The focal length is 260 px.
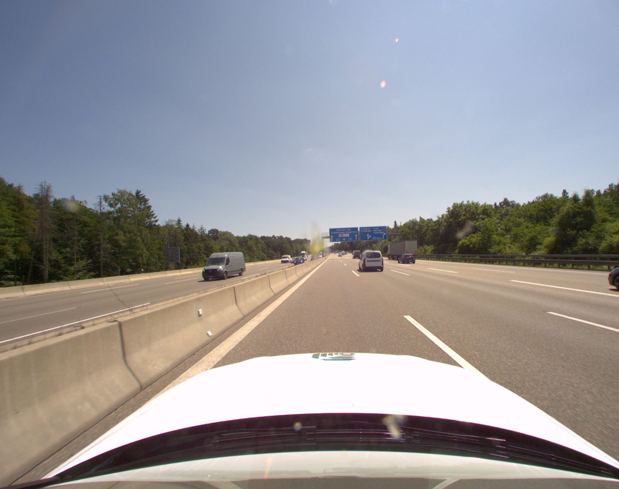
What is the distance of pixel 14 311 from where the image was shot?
44.0 feet

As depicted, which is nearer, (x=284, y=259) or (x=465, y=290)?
(x=465, y=290)

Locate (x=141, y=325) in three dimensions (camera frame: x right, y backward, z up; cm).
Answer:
(-210, -349, -102)

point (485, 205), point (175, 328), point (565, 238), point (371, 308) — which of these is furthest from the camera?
point (485, 205)

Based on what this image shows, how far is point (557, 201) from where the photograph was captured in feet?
172

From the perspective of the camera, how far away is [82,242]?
53.2m

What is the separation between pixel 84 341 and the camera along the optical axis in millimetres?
2760

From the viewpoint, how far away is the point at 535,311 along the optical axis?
19.9 feet

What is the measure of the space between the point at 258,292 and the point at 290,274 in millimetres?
6363

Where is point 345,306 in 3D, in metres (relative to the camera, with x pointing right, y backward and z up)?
(1.06, -7.42, -1.77)

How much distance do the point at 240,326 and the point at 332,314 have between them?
219cm

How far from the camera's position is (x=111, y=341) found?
9.95 feet

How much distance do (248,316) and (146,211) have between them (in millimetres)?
68525

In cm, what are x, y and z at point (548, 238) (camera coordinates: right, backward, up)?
(2925, -2992, 78)

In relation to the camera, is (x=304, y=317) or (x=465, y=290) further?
(x=465, y=290)

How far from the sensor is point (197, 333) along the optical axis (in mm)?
4598

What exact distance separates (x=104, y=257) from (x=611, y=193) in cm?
12346

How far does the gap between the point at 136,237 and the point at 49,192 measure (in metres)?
15.2

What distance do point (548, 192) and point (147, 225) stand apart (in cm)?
9708

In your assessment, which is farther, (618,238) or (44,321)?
(618,238)

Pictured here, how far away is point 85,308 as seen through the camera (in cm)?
1236

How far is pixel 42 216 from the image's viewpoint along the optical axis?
172 feet

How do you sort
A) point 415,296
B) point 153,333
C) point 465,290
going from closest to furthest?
point 153,333, point 415,296, point 465,290
